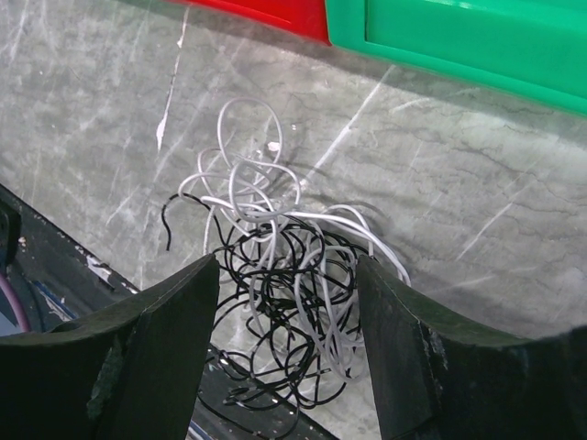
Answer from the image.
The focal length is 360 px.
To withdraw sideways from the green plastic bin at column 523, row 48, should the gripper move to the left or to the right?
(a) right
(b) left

(b) left

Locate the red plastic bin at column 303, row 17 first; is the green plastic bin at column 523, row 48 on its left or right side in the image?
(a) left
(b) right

(b) right

